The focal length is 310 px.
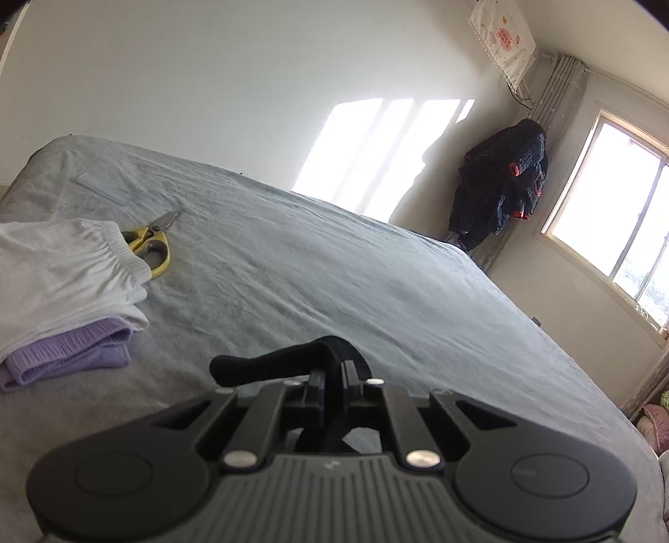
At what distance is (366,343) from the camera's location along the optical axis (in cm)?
38.5

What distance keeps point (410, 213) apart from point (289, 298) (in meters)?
1.901

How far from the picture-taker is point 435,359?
0.436 metres

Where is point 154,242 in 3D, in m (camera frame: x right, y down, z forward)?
(-0.217, -0.064, 0.336)

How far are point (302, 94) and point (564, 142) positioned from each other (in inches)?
82.87

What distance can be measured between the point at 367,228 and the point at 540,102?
7.411 ft

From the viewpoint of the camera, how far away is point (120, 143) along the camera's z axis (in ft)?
1.679

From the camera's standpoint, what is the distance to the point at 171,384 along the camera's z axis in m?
0.203

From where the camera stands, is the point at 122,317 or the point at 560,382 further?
the point at 560,382

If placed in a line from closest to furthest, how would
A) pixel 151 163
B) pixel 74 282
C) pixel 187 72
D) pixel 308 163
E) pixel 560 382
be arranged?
pixel 74 282, pixel 151 163, pixel 560 382, pixel 187 72, pixel 308 163

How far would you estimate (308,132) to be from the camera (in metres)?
1.387

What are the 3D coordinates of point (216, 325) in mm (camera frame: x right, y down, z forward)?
(-110, 30, 284)

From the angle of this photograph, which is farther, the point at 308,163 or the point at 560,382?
the point at 308,163

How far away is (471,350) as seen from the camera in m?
0.534

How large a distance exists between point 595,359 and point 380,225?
191.0 cm

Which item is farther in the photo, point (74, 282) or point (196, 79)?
point (196, 79)

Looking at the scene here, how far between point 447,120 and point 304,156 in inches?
41.69

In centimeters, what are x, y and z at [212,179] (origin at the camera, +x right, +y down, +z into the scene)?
(-26.4, -25.5, 62.4)

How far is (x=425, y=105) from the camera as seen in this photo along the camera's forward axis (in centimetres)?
160.2

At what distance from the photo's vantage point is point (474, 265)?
1408mm

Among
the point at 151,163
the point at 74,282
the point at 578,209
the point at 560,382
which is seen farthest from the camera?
the point at 578,209

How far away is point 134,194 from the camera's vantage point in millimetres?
412

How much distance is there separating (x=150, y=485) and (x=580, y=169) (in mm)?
2865
